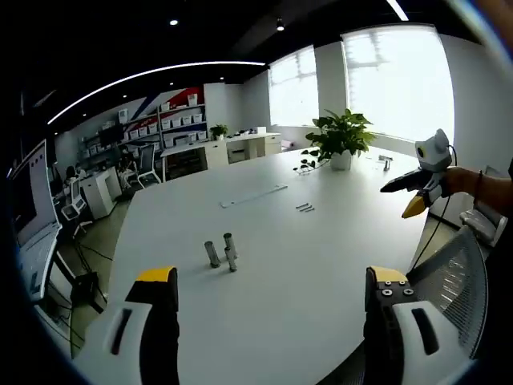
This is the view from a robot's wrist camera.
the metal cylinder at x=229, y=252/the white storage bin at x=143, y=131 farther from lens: The white storage bin.
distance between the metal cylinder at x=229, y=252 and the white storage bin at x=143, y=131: 551.4 cm.
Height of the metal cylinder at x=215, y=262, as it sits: 6.4 cm.
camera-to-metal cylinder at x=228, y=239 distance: 35.0 cm.
